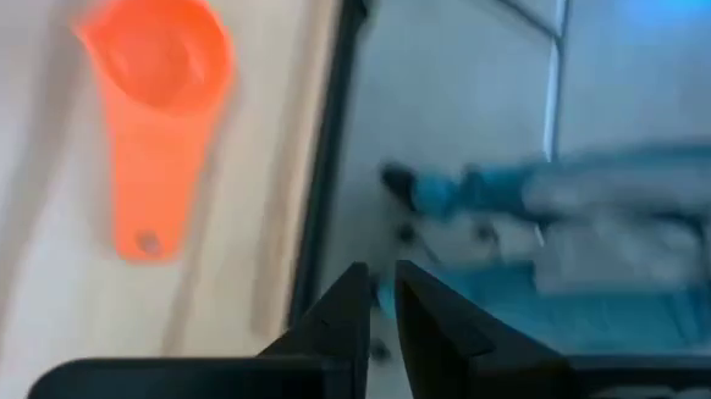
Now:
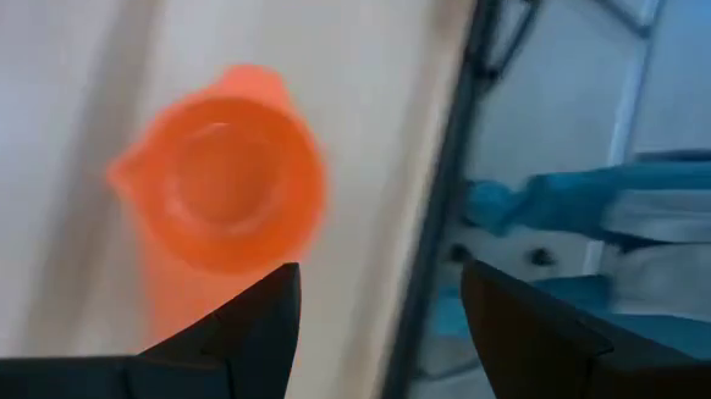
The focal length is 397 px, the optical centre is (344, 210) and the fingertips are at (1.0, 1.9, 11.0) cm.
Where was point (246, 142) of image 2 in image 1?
[171, 24]
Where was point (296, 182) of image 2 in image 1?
[208, 53]
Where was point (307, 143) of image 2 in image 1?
[214, 23]
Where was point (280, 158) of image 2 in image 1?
[196, 36]
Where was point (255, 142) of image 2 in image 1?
[178, 24]
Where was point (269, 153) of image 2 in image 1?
[186, 35]
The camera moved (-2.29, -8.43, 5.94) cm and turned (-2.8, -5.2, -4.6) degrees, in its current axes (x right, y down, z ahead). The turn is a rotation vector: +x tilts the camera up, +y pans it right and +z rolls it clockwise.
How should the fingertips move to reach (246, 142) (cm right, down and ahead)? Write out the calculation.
In image 1: (171, 24)
Lens distortion: small
Corrected for the turn = (171, 24) rotated by (2.8, 5.2, 4.6) degrees = (224, -5)
Parallax in y = -5 − 142 = -147 px
Pixels from centre = -5 − 210 = -215 px
Depth = (focal length × move down − pixels from centre × move ahead) / parallax = (397 × (-8.43) − (-215) × 5.94) / (-147) = (-3346.71 − (-1277.1)) / (-147) = -2069.61 / (-147) = 14.1 cm
Right of the camera = (x − centre x) × depth / focal length = (246 − 344) × 14.1 / 397 = -3.5 cm
Down from the camera = (y − centre y) × depth / focal length = (142 − 210) × 14.1 / 397 = -2.4 cm
Offset = (right, down, depth) − fingertips = (-3.5, -2.4, 14.1) − (1.0, 1.9, 11.0) = (-4.5, -4.3, 3.1) cm
Is that point where the fingertips would close? no
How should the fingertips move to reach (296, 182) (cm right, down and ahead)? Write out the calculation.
In image 1: (208, 53)
Lens distortion: small
Corrected for the turn = (208, 53) rotated by (2.8, 5.2, 4.6) degrees = (258, 25)
Parallax in y = 25 − 182 = -157 px
Pixels from centre = 25 − 210 = -185 px
Depth = (focal length × move down − pixels from centre × move ahead) / parallax = (397 × (-8.43) − (-185) × 5.94) / (-157) = (-3346.71 − (-1098.9)) / (-157) = -2247.81 / (-157) = 14.3 cm
Right of the camera = (x − centre x) × depth / focal length = (296 − 344) × 14.3 / 397 = -1.7 cm
Down from the camera = (y − centre y) × depth / focal length = (182 − 210) × 14.3 / 397 = -1.0 cm
Offset = (right, down, depth) − fingertips = (-1.7, -1.0, 14.3) − (1.0, 1.9, 11.0) = (-2.7, -2.9, 3.3) cm
Is that point where the fingertips would close? no
